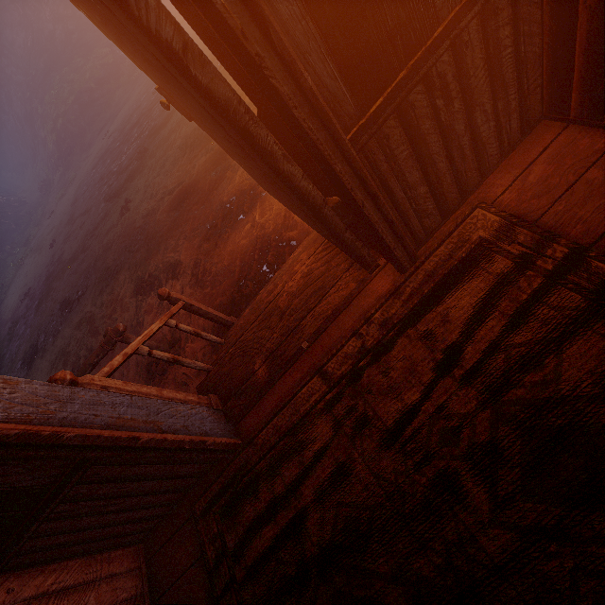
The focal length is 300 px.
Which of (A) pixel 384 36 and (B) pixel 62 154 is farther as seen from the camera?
(B) pixel 62 154

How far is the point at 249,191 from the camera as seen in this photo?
204 inches

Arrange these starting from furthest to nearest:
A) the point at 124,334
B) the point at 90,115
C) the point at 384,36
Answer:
the point at 90,115 → the point at 124,334 → the point at 384,36

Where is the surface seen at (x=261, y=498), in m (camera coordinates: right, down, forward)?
(-0.24, 1.14, 1.76)

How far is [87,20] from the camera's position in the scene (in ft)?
69.5

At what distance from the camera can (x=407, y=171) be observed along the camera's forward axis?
1.40m

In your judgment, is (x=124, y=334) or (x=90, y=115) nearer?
(x=124, y=334)

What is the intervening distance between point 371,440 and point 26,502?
1.72 meters

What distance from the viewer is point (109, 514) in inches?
70.9

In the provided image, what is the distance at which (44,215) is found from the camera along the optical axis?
19.2m

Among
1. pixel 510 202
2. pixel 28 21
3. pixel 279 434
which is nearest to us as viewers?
pixel 510 202

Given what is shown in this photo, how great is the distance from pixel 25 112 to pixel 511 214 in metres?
34.9

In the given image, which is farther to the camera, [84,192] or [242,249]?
[84,192]

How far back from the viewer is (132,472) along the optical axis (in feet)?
5.51

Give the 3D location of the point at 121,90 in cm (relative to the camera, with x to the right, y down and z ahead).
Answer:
(-1123, -1317, 1877)

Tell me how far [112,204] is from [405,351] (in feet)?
38.5

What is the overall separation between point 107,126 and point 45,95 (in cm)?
919

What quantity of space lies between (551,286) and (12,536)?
2891 millimetres

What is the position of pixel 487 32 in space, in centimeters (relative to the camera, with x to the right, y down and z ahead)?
(73, -106, 119)

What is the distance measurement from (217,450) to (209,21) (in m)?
2.00

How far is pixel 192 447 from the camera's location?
174 centimetres

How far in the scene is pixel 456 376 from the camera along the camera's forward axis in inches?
55.6

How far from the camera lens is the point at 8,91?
23969mm
